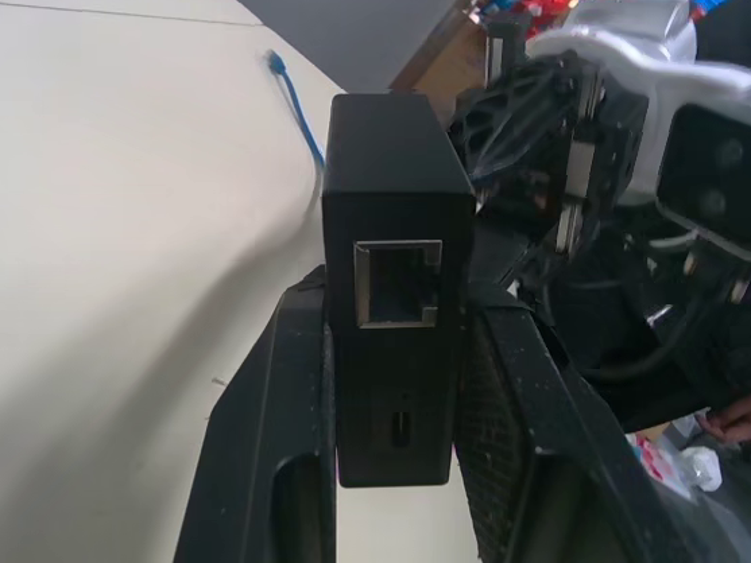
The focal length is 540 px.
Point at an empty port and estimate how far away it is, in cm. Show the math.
Pixel: (397, 283)
Edge pixels: (355, 284), (440, 284)
Span in pixels = 440 - 355 = 85 px
Physical span ≈ 1.2 cm
Distance from the camera = focal length × physical span / span in pixels = 540 × 1.2 / 85 = 7.6 cm
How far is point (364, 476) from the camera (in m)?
0.09
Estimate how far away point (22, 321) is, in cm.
16.4
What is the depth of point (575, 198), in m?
0.17
